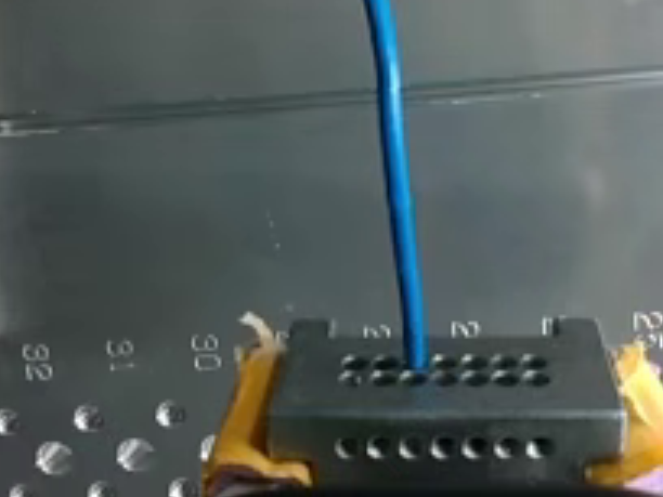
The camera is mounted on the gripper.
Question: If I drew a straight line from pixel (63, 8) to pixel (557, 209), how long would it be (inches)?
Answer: Around 4.4 in

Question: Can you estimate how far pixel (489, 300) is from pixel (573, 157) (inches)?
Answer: Around 1.4 in

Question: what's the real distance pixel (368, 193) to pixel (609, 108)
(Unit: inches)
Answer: Around 2.1 in

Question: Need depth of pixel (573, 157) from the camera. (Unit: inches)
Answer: Around 7.9 in

